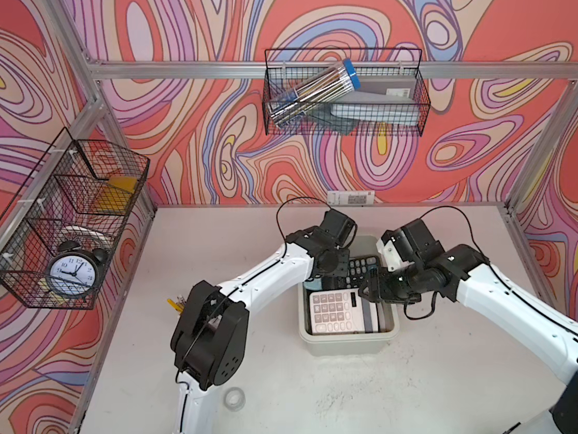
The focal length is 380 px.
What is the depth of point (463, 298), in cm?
56.3
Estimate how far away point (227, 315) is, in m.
0.51
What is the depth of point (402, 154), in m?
1.13
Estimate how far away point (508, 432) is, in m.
0.67
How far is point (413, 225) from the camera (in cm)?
64.5
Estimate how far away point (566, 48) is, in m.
0.90
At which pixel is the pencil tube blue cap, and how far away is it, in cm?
(342, 79), 79.1 cm
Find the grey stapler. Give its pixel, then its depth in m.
(386, 107), 0.898 m
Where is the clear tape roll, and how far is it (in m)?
(233, 397), 0.849 m
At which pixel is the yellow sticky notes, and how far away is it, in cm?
(115, 196), 79.9 cm
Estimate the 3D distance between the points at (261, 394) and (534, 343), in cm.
59.3
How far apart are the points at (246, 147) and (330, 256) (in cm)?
54.4
